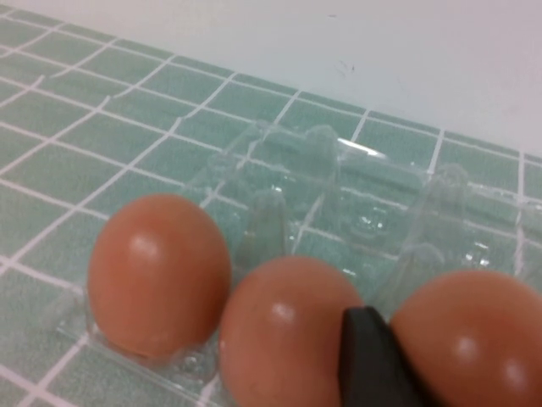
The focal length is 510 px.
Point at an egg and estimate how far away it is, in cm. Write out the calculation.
Position in the image: (161, 269)
Edge pixels: (134, 353), (183, 198)
Size in pixels = sqrt((183 - 134)^2 + (353 - 198)^2) = 163 px
Actual size ≈ 5.1 cm
Depth = focal length * actual size / size in pixels = 510 * 5.1 / 163 = 16.0 cm
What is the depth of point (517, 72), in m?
0.29
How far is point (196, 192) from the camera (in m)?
0.25
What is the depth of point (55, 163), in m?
0.25
